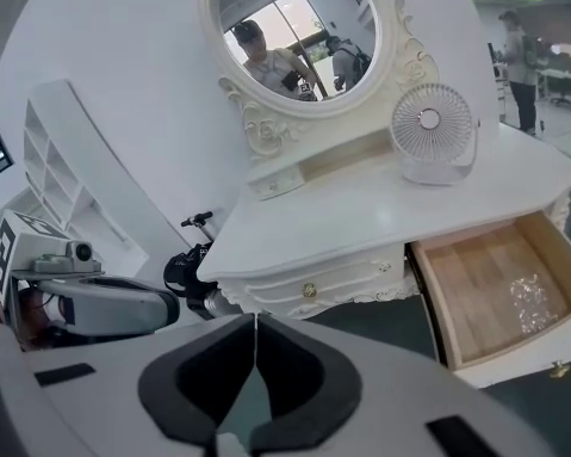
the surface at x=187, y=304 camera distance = 718 millimeters
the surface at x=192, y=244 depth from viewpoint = 1052 millimeters
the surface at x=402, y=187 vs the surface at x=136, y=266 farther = the surface at x=136, y=266
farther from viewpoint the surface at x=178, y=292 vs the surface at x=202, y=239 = the surface at x=202, y=239
